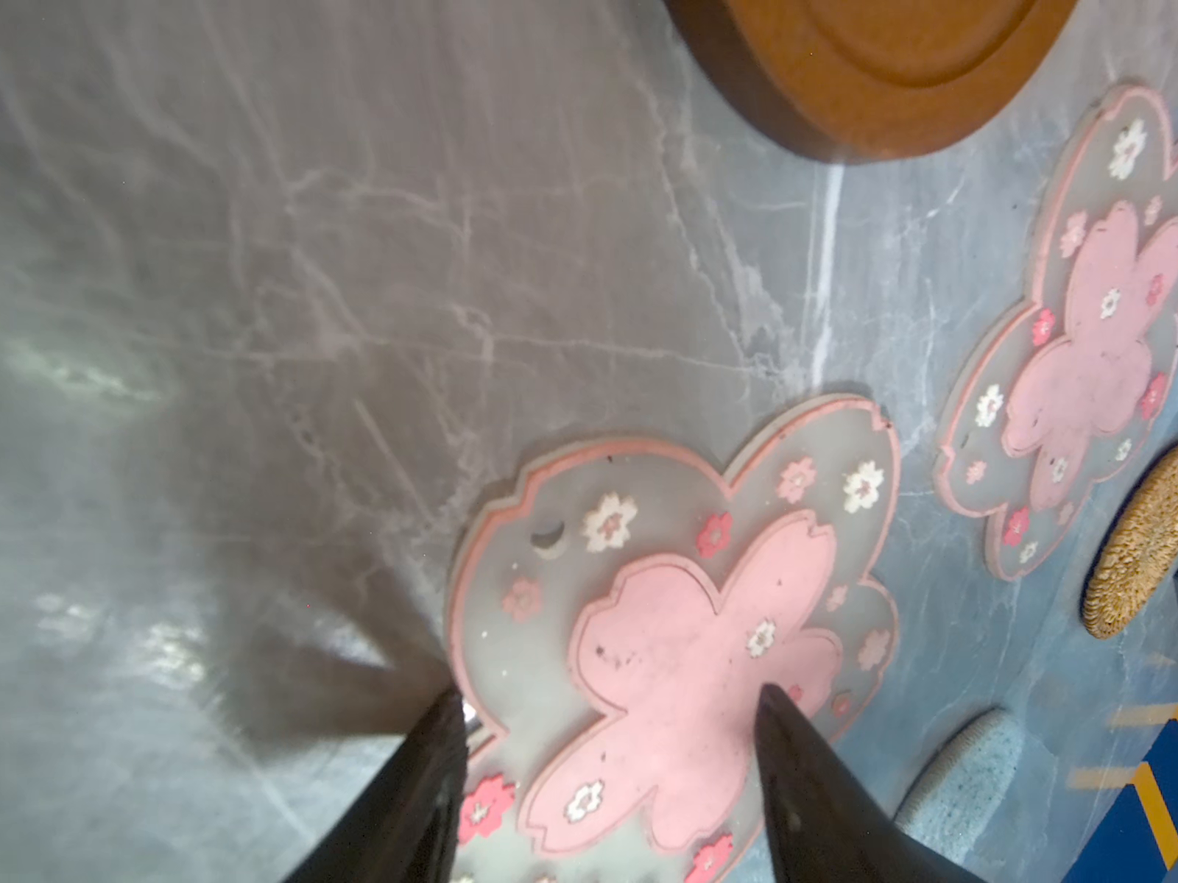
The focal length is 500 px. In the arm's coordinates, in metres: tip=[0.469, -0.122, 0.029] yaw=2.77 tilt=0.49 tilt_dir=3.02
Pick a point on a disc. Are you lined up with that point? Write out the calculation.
Disc: pixel (878, 68)
Where the gripper would land: (578, 668)
Error right in the picture: about 0.052 m
Error up in the picture: about 0.105 m
Picture right, in the arm's axes = (cos(yaw), sin(yaw)) = (cos(2.77), sin(2.77)) = (-0.932, 0.363)
Picture up, in the arm's axes = (-sin(yaw), cos(yaw)) = (-0.363, -0.932)
Move = error right * picture right + error up * picture up = 0.052 * (-0.932, 0.363) + 0.105 * (-0.363, -0.932) = (-0.087, -0.079) m
New position = tip + move = (0.469, -0.122) + (-0.087, -0.079) = (0.382, -0.201) m
Length of the move = sqrt((-0.087)^2 + (-0.079)^2) = 0.118 m
Lined up (within 0.02 m)? 0.118 >= 0.02, so no
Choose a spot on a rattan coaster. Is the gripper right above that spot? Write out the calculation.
Rattan coaster: pixel (1145, 536)
Where the gripper would land: (578, 668)
Error right in the picture: about 0.303 m
Error up in the picture: about -0.048 m, ignoring height (the point only appears above the landing spot because of the viewpoint)
Picture right, in the arm's axes = (cos(yaw), sin(yaw)) = (cos(2.77), sin(2.77)) = (-0.932, 0.363)
Picture up, in the arm's axes = (-sin(yaw), cos(yaw)) = (-0.363, -0.932)
Move = error right * picture right + error up * picture up = 0.303 * (-0.932, 0.363) + (-0.048) * (-0.363, -0.932) = (-0.265, 0.155) m
New position = tip + move = (0.469, -0.122) + (-0.265, 0.155) = (0.204, 0.033) m
Length of the move = sqrt((-0.265)^2 + 0.155^2) = 0.307 m
Lined up (within 0.02 m)? 0.307 >= 0.02, so no
